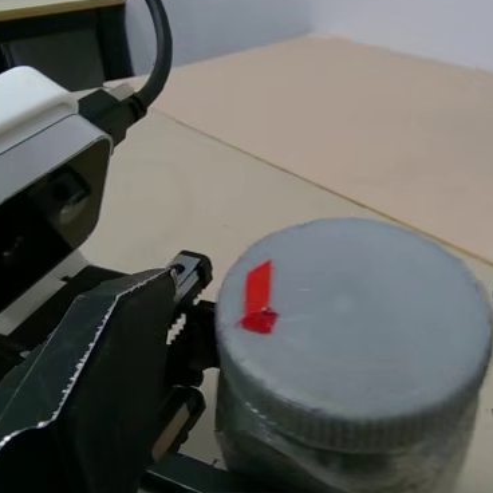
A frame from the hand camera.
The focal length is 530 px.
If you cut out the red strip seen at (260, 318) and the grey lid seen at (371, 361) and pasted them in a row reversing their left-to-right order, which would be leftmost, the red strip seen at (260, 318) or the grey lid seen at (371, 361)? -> The grey lid
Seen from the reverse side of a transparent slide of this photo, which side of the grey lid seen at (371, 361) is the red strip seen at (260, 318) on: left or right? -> Right
